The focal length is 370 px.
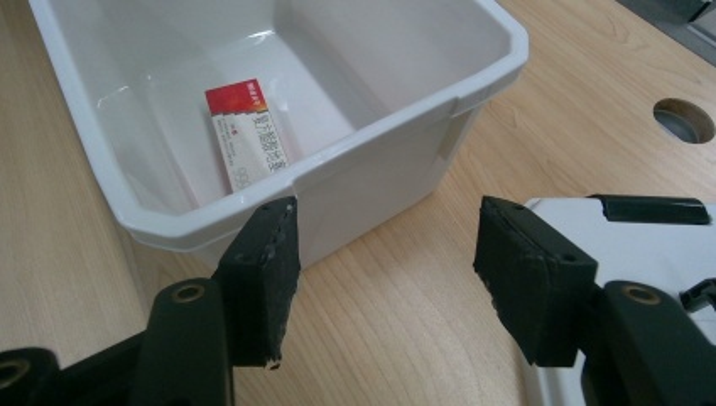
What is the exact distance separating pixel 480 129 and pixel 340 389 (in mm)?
220

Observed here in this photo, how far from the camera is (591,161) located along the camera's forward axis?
29.0 centimetres

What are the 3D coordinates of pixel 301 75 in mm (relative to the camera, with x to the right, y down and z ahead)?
(-48, -109, 316)

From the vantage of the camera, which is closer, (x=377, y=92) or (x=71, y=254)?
(x=71, y=254)

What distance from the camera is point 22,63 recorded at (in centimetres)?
31.5

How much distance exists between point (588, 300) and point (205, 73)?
32.7cm

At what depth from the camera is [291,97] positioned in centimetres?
30.4

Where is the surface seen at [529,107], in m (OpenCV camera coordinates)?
(0.148, -0.082, 0.314)

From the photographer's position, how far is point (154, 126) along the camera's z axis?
0.286 meters

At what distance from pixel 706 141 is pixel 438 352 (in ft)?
0.998

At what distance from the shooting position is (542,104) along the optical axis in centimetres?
31.6

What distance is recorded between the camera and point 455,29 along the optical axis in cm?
19.4

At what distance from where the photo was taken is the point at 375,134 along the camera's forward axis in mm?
134

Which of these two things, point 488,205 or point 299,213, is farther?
point 299,213

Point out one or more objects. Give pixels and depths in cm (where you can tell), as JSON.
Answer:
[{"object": "bin", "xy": [397, 153]}, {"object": "packet", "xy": [249, 134], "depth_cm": 25.5}]

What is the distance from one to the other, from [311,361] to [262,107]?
17.5 centimetres

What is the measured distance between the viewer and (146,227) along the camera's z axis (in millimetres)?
114

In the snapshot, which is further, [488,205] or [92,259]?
[92,259]
